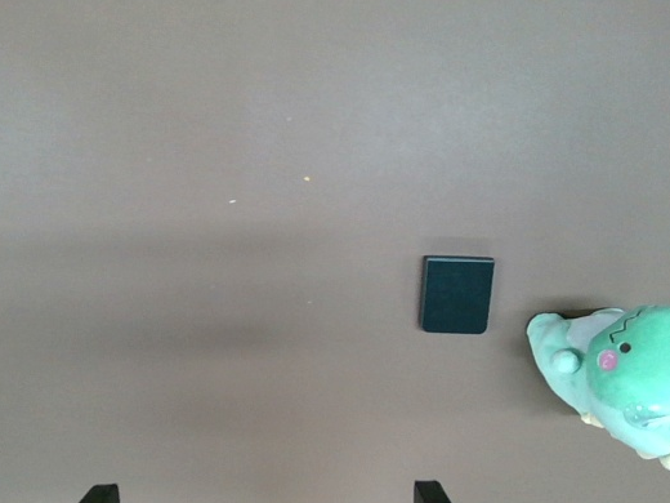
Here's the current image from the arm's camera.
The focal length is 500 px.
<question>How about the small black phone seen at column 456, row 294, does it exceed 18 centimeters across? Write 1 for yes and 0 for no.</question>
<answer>0</answer>
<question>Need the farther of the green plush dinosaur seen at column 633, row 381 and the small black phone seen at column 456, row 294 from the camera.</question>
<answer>the small black phone</answer>
